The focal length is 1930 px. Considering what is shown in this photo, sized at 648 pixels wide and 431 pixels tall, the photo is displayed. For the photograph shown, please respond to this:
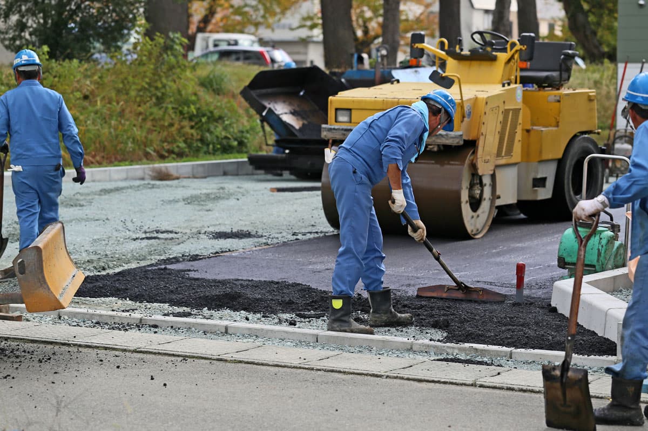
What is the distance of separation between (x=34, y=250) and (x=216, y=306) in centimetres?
341

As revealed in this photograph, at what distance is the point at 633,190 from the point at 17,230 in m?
13.4

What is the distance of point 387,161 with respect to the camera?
41.6 feet

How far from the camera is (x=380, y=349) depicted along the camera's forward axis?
11998mm

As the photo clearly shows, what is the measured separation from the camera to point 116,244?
2006 cm

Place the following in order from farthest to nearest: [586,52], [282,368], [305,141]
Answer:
[586,52] → [305,141] → [282,368]

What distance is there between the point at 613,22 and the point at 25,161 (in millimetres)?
65688

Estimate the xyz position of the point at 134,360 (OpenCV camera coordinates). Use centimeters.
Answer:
(-111, 85, 1134)

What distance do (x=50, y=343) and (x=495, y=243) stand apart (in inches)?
357

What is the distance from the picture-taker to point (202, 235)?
70.0 ft

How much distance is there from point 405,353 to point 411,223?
69.3 inches

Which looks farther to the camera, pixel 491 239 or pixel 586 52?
pixel 586 52

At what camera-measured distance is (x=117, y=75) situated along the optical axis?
3851 centimetres

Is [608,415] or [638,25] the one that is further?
[638,25]

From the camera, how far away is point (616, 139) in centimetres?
3663

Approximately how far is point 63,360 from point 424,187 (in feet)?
28.9

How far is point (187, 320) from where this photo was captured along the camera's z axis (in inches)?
512

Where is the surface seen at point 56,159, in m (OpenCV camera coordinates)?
(-2.17, -0.46, 15.70)

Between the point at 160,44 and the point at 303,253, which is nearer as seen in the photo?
the point at 303,253

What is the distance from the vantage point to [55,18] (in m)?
42.4

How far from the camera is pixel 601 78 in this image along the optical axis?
52494mm

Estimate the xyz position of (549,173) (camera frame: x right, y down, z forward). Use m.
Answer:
(2.68, -0.49, 22.91)

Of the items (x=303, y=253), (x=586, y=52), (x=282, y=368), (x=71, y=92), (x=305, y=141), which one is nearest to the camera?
(x=282, y=368)
